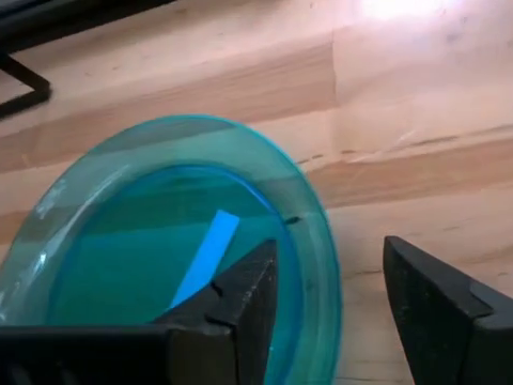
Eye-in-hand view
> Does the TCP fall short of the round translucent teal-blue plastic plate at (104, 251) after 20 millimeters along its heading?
Yep
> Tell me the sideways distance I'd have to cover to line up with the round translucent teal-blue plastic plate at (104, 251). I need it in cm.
left by 10.3
